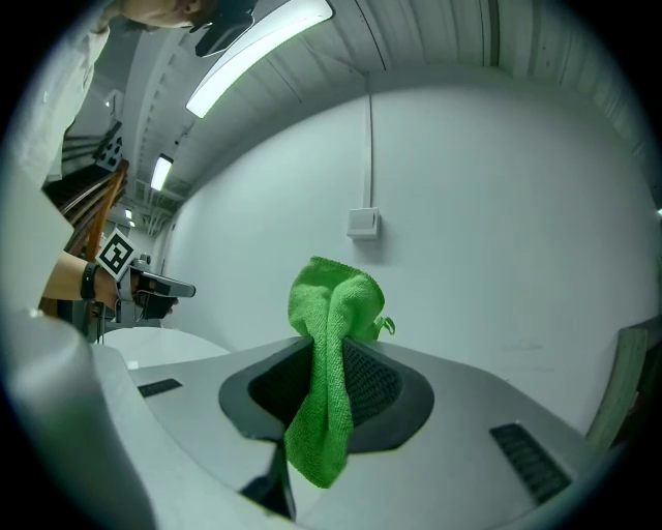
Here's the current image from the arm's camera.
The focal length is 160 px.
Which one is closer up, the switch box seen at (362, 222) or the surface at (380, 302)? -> The surface at (380, 302) is closer.
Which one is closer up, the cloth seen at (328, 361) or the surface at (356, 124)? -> The cloth seen at (328, 361) is closer.
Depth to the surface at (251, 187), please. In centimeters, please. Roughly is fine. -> About 87 centimeters.
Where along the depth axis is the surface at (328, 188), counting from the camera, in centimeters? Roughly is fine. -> 57 centimeters or so.
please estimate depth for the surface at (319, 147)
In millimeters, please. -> That's 664 millimeters.
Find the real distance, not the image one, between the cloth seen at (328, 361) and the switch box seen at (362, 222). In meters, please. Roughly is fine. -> I'd say 0.40 meters.
